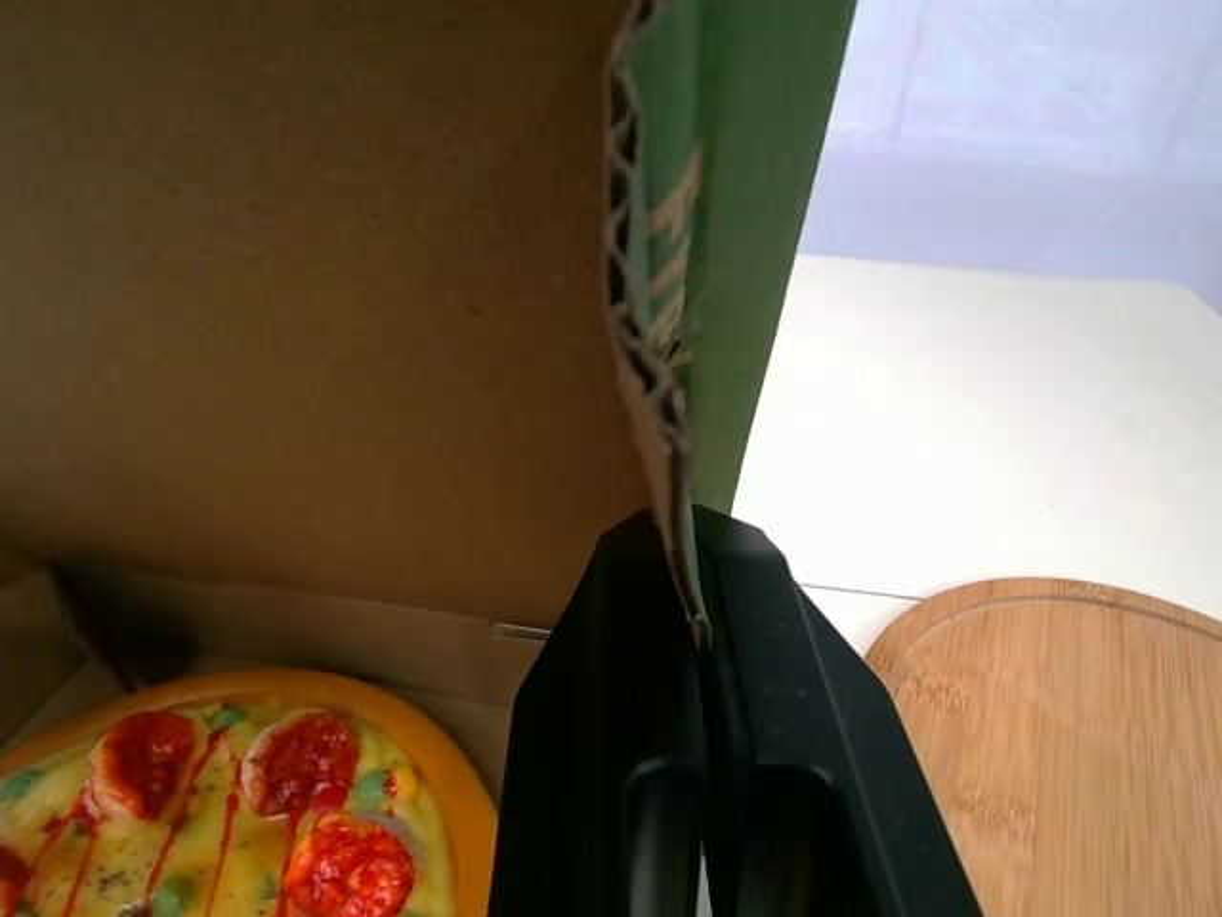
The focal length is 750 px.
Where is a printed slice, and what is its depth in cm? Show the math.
Location: (350, 870)
Edge pixels: (291, 864), (413, 864)
Apparent size = 413 - 291 = 122 px
Physical size ≈ 3.2 cm
Distance = focal length · physical size / apparent size = 750 · 3.2 / 122 = 19.7 cm
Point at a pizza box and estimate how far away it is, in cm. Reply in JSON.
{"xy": [264, 323], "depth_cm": 10.4}
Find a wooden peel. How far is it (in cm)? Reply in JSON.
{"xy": [1058, 702], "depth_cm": 26.9}
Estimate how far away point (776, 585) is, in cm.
7.2
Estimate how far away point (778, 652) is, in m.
0.065
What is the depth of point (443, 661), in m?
0.238
